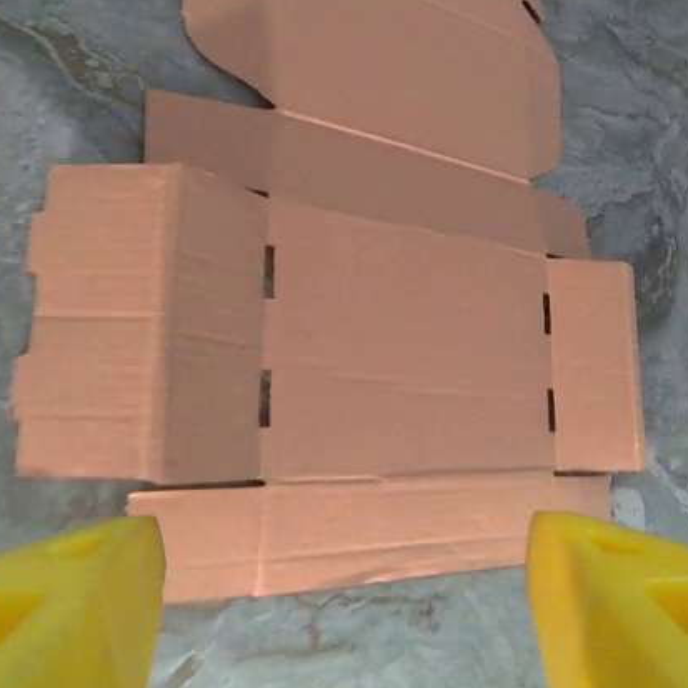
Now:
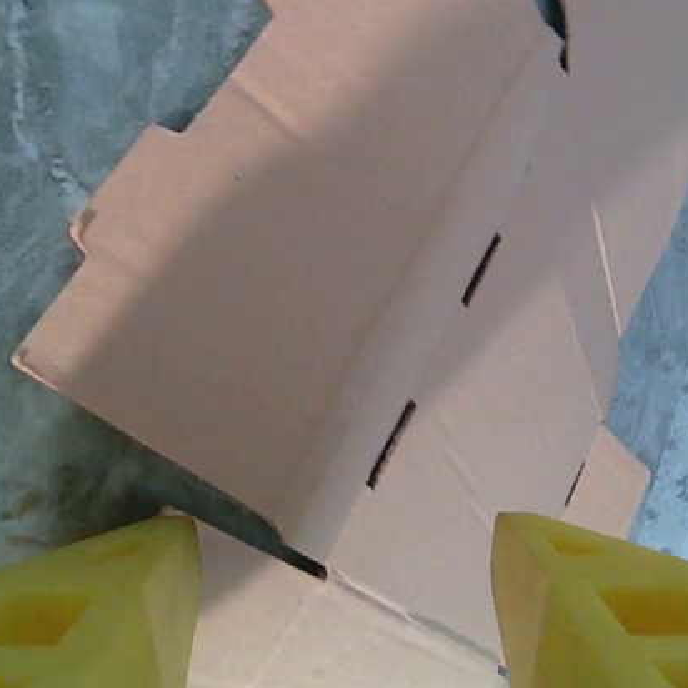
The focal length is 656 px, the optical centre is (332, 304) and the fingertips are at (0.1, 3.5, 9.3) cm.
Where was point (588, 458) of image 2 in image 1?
[550, 288]
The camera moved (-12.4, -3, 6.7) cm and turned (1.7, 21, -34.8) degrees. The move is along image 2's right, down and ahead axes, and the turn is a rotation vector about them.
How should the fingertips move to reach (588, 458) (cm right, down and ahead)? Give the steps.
In image 1: (550, 288)
Lens distortion: small
Corrected for the turn = (550, 288) rotated by (-1.7, -21, 34.8) degrees = (282, 359)
Parallax in x = 282 - 588 = -306 px
Pixels from centre = 282 - 332 = -50 px
Depth = (focal length * move right - pixels from centre * move ahead) / parallax = (656 * (-12.4) - (-50) * 6.7) / (-306) = (-8134.4 - (-335)) / (-306) = -7799.4 / (-306) = 25.5 cm
Right of the camera = (x - centre x) * depth / focal length = (588 - 332) * 25.5 / 656 = 10.0 cm
Down from the camera = (y - centre y) * depth / focal length = (458 - 304) * 25.5 / 656 = 6.0 cm
From the fingertips = (right, down, depth) - fingertips = (10.0, 6.0, 25.5) - (0.1, 3.5, 9.3) = (9.9, 2.5, 16.2) cm
Between the fingers? no
